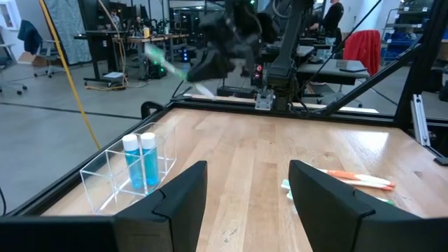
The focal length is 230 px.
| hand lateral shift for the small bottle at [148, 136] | Left by 0.136 m |
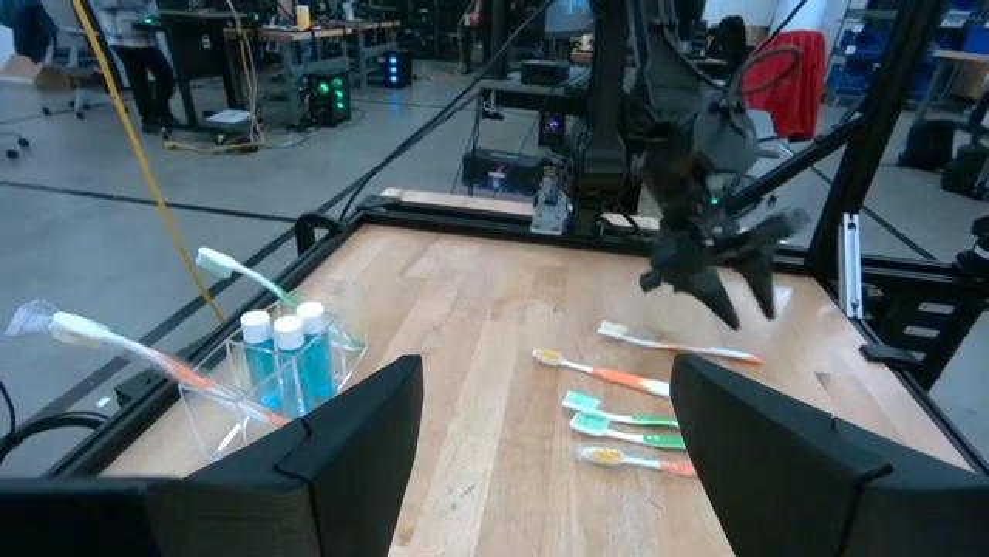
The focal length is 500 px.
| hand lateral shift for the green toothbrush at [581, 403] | Right by 0.069 m |
